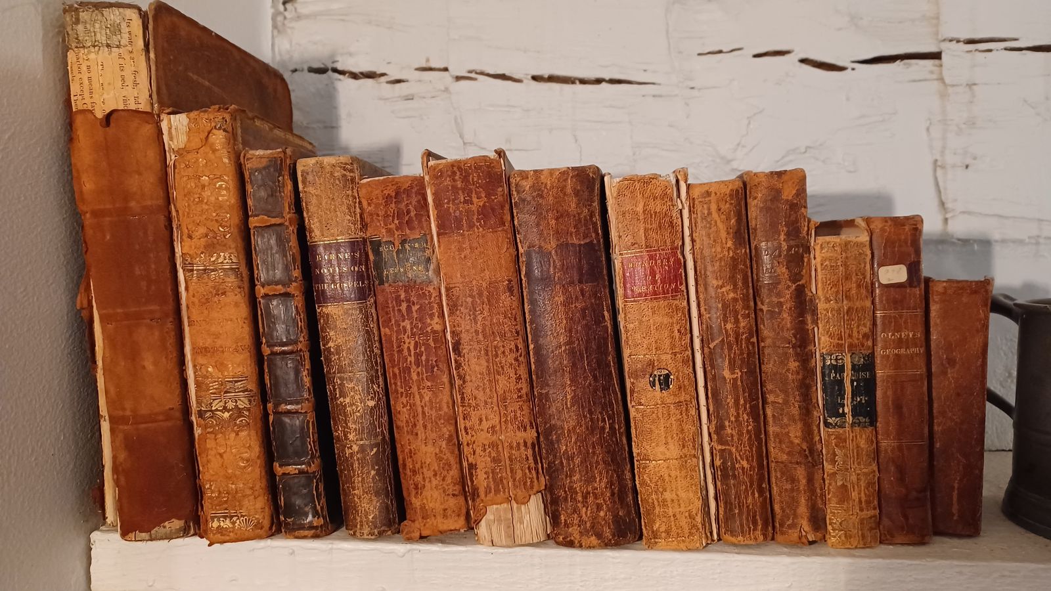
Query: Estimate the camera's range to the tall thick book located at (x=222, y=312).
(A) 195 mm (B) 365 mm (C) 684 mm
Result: B
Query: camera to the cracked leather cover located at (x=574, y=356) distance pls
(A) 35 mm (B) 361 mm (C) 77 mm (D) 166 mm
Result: B
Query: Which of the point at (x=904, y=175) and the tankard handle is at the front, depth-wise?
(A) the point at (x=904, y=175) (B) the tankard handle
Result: B
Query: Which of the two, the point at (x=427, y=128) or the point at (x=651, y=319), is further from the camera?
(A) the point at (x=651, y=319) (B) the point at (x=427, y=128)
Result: B
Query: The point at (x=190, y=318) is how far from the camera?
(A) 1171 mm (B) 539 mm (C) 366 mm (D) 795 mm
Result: C
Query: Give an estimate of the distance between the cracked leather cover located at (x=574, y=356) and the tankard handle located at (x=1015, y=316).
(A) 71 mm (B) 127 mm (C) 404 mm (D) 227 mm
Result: D
